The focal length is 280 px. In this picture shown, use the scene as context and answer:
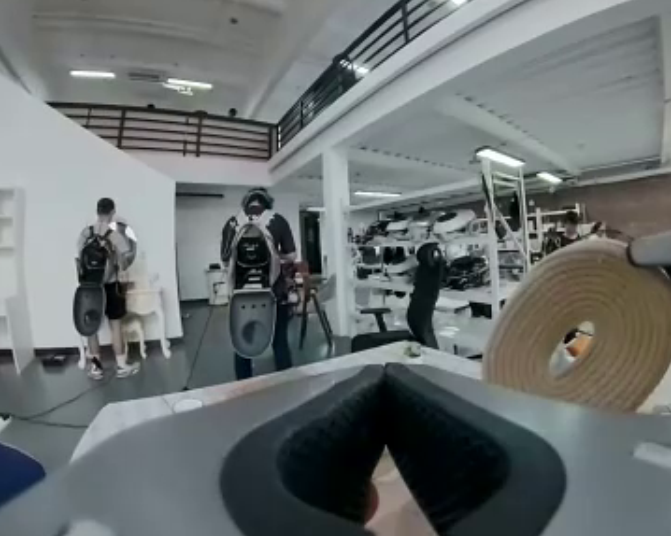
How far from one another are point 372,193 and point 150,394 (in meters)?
5.115

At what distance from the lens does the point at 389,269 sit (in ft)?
9.236

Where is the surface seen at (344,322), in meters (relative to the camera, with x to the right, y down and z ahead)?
(0.103, 0.649, 3.385)

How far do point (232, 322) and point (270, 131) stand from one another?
4.516 metres

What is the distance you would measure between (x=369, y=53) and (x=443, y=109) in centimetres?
149.9

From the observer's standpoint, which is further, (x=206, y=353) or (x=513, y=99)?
(x=206, y=353)

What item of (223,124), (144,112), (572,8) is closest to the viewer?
(572,8)

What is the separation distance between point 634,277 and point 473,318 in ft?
8.675

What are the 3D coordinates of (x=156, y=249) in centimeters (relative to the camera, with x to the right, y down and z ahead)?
(-213.4, -16.9, 317.2)

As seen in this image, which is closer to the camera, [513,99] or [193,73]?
[513,99]

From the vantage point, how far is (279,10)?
168.97 inches

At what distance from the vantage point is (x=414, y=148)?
12.899 ft

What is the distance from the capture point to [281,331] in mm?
2033

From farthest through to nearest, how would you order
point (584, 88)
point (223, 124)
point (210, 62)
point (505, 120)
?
1. point (210, 62)
2. point (223, 124)
3. point (505, 120)
4. point (584, 88)

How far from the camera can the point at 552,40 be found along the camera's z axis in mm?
1027

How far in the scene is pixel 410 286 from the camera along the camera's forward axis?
8.111 feet

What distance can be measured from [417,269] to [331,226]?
58.92 inches

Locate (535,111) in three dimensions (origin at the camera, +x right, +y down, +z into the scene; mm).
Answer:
(2283, -1794, 2423)

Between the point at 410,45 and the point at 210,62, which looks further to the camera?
the point at 210,62

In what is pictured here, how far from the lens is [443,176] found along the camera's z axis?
5.083 m

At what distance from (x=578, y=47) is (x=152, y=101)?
824.8 centimetres

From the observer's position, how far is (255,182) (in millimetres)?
5040

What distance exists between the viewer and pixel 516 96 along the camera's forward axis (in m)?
2.175
